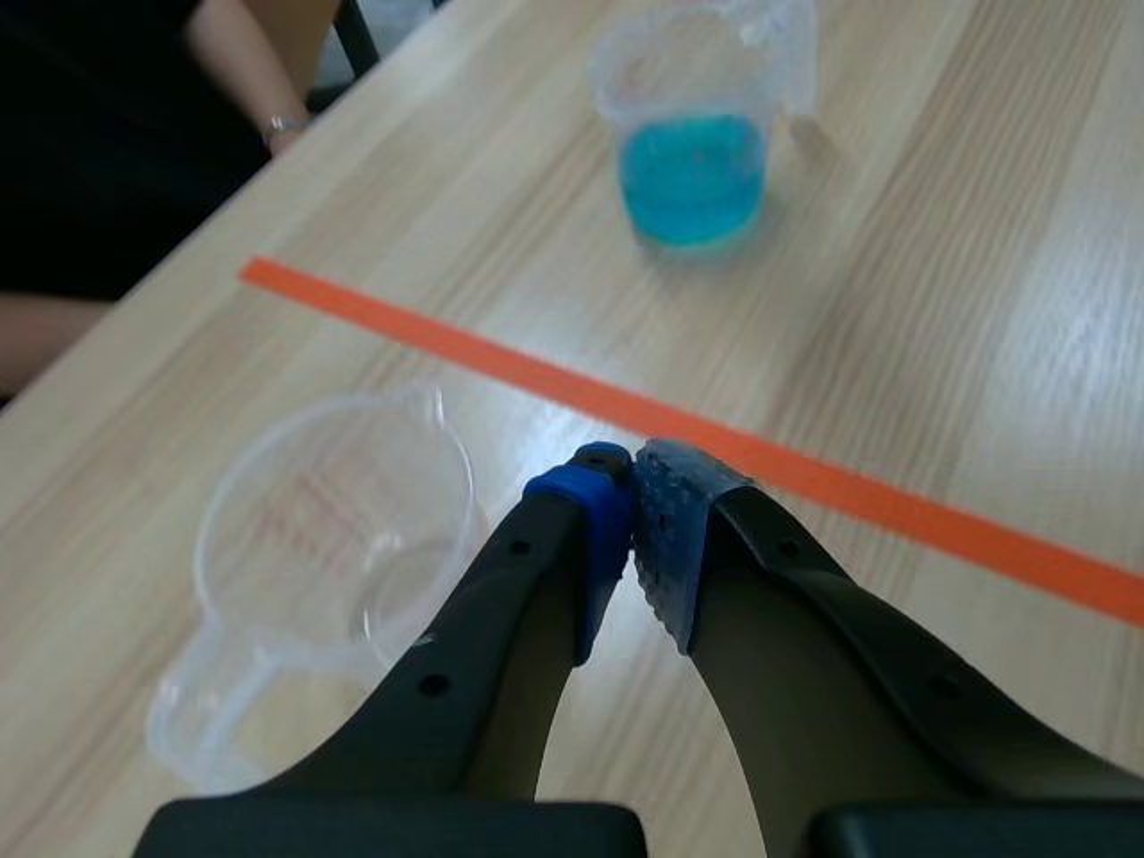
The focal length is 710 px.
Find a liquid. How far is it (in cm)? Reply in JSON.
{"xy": [692, 170], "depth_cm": 34.3}
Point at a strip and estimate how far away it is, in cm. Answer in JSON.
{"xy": [1098, 585], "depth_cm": 25.0}
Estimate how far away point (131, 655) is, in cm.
30.7
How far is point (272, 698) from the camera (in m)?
0.285
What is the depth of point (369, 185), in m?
0.465
